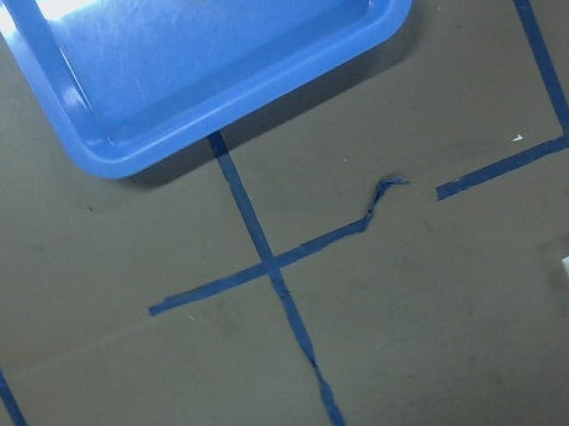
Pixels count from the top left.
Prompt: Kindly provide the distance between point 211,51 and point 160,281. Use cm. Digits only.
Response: 18

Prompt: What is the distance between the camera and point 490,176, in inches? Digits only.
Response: 17

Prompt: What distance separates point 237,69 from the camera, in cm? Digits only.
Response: 42

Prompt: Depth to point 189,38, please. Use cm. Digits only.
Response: 42

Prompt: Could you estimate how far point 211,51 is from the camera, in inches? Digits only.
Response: 17

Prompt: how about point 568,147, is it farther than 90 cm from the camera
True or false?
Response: false

